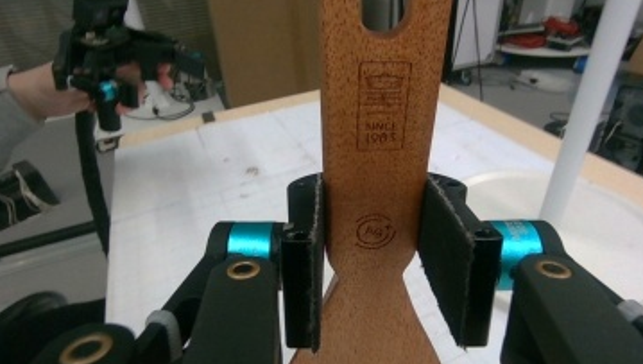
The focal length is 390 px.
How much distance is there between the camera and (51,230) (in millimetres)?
1515

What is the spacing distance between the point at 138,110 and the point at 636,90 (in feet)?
7.49

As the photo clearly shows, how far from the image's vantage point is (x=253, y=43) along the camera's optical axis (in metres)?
1.89

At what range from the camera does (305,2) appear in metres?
1.85

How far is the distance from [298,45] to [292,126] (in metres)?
1.46

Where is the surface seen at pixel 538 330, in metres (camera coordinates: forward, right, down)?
(0.057, 0.033, 0.022)

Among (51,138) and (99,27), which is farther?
(51,138)

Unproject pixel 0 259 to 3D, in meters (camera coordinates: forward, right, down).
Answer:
(1.376, -1.117, 0.269)

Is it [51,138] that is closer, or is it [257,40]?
[257,40]

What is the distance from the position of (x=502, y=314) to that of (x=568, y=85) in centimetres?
249.3

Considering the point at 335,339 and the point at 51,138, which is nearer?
the point at 335,339

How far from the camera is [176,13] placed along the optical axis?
2.39 metres

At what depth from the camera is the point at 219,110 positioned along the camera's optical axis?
2109mm

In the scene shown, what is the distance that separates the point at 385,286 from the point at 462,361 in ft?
0.68

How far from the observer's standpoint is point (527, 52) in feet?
8.07

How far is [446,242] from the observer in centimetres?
8.0

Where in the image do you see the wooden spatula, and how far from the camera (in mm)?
[384, 156], 89 mm

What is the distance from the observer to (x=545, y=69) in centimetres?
252.6
